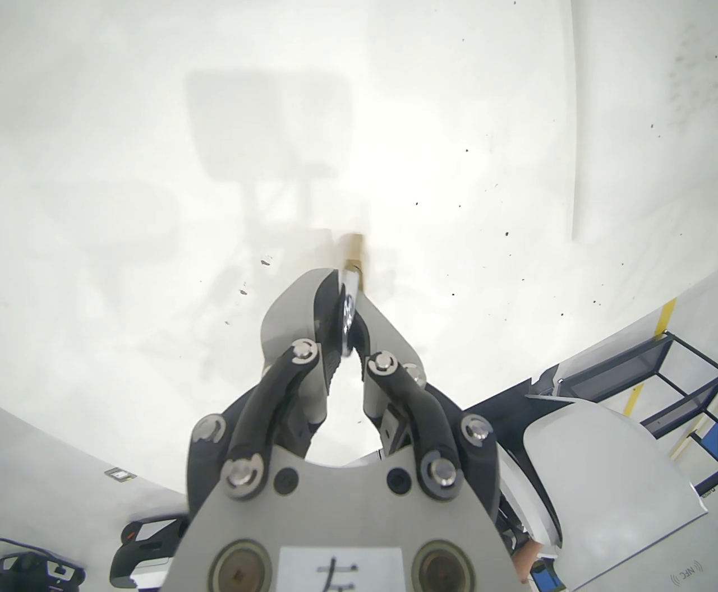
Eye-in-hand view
Q: Which is closer to the camera if you compare the point at (x=527, y=321) and the point at (x=79, y=65)?
A: the point at (x=79, y=65)
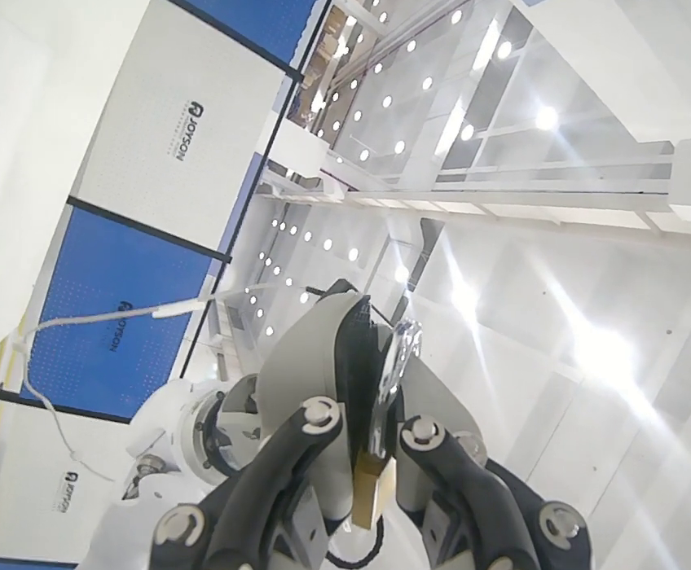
Q: Which is closer to the camera if you compare the point at (x=675, y=560) and the point at (x=102, y=242)?
A: the point at (x=102, y=242)
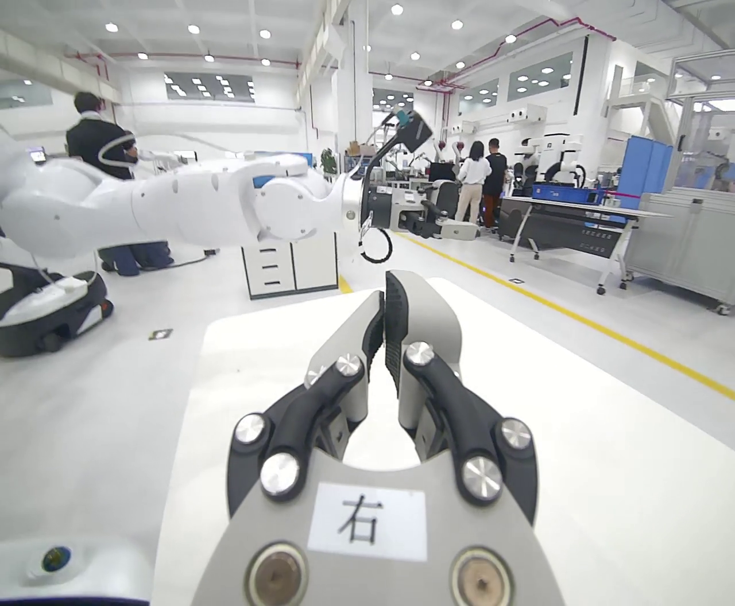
Q: Which is closer to the camera if you compare the point at (x=249, y=259) and the point at (x=579, y=117)?
A: the point at (x=249, y=259)
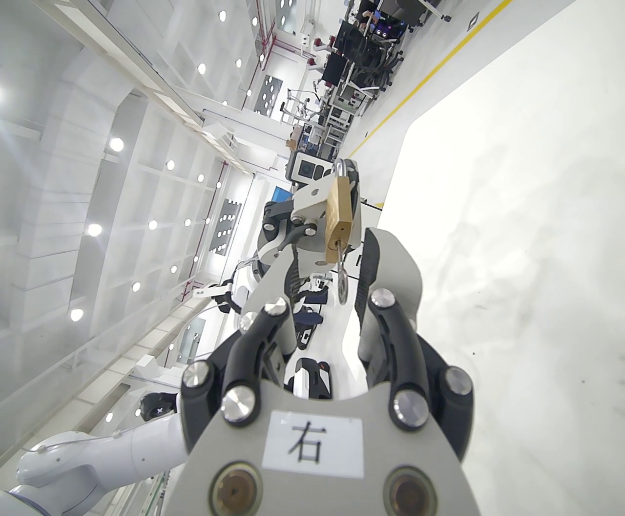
Q: Which is closer to the camera if you compare the point at (x=146, y=306) and the point at (x=534, y=335)?
A: the point at (x=534, y=335)
